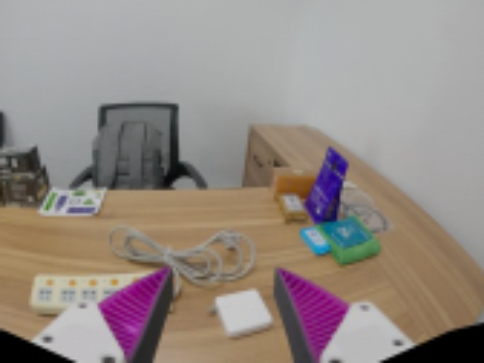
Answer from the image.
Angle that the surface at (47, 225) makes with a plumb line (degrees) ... 90
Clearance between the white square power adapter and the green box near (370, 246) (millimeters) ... 218
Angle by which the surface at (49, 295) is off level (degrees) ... 1
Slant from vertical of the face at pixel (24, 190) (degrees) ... 3
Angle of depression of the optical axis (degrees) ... 28
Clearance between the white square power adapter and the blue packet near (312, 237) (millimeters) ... 199
